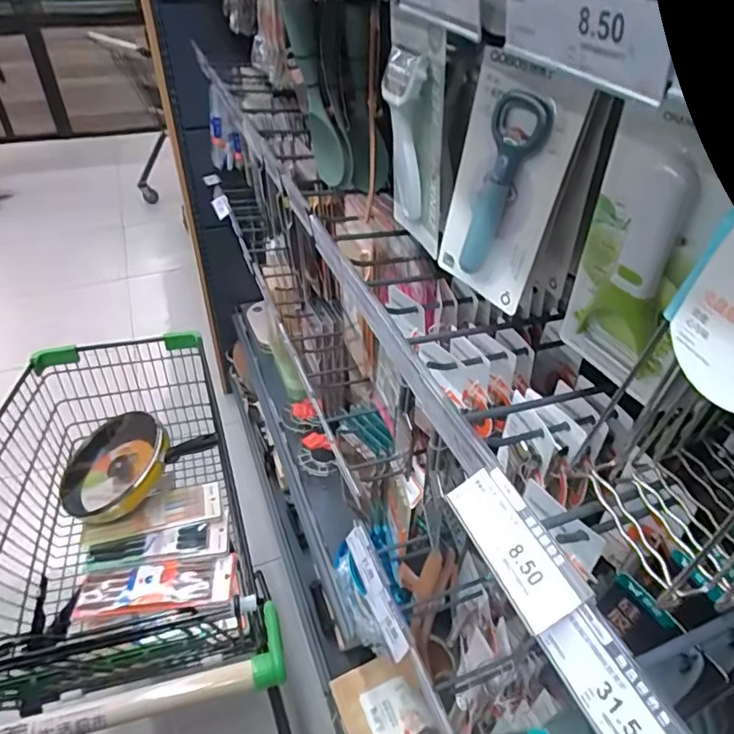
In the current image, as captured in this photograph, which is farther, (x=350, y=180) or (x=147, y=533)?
(x=147, y=533)

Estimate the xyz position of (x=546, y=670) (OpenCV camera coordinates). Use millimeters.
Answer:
(242, 409, 724)

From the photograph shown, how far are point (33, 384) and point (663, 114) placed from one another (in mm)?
1271

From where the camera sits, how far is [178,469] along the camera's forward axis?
1320 mm

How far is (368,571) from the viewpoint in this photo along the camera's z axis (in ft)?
2.507

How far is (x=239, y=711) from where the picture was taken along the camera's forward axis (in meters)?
1.148

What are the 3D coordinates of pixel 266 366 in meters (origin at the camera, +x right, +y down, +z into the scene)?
(-0.340, -0.001, 1.812)

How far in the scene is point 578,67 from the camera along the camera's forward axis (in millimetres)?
226

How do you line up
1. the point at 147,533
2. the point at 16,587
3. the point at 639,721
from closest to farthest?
the point at 639,721 < the point at 16,587 < the point at 147,533

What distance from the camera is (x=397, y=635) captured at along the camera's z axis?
69.2 centimetres

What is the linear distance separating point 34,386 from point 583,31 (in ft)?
4.187

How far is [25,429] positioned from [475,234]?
1.090 metres

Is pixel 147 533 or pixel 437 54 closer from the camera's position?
pixel 437 54

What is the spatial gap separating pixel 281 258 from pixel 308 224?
0.766 m

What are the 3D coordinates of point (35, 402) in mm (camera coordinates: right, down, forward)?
(-726, 77, 1176)

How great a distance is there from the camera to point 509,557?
32.5cm

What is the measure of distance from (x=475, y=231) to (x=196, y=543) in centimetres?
102.6

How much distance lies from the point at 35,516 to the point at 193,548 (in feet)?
1.085

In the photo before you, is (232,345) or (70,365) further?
(232,345)

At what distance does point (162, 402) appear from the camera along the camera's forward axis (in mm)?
1373

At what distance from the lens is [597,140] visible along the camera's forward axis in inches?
14.50

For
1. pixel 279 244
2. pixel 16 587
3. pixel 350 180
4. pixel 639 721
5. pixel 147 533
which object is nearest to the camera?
pixel 639 721

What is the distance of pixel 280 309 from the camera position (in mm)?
1225
